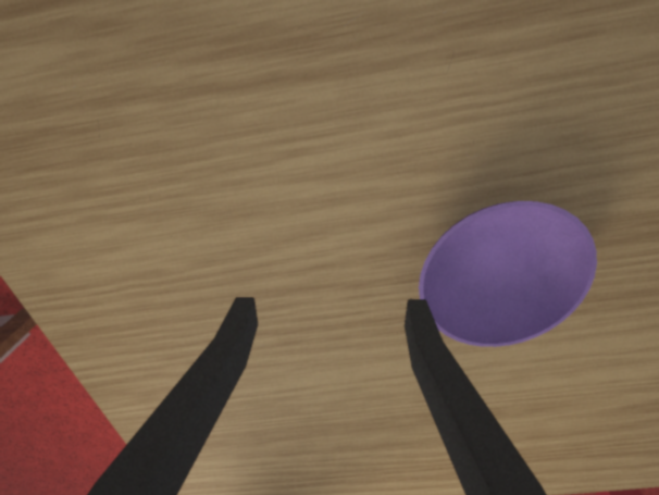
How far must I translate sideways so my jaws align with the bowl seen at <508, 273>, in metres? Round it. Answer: Right by 0.12 m.
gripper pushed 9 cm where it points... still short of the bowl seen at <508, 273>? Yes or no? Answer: Yes.
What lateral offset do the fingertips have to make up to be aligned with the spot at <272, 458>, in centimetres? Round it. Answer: Left by 7 cm.
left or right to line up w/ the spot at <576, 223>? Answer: Right.
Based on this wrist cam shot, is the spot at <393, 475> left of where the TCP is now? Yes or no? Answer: No.
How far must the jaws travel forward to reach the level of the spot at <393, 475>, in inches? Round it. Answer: 5 in.
